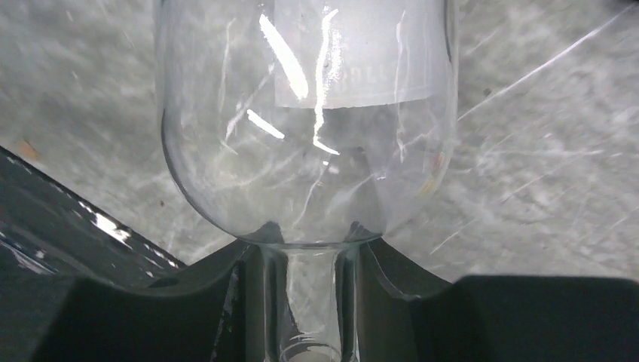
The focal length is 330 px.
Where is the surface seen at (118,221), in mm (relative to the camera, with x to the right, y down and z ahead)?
(-169, 34, 266)

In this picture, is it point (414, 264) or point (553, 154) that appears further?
point (553, 154)

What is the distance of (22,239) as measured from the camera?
26.4 centimetres

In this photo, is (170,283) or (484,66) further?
(484,66)

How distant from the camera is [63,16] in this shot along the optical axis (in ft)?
0.819

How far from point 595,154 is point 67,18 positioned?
16.89 inches

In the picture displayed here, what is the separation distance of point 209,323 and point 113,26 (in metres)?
0.277

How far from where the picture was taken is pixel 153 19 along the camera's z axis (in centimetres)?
24.9

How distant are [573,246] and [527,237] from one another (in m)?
0.040

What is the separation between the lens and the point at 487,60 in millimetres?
252

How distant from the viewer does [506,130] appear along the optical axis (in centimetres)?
25.7

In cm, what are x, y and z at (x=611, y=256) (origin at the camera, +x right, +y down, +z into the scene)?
(23.7, 6.4, 26.7)

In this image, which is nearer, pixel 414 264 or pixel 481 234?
pixel 414 264

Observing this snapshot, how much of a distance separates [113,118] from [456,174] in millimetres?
277

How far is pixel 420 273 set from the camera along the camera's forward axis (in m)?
0.082

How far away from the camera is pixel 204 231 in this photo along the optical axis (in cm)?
26.7

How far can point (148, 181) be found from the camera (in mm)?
262
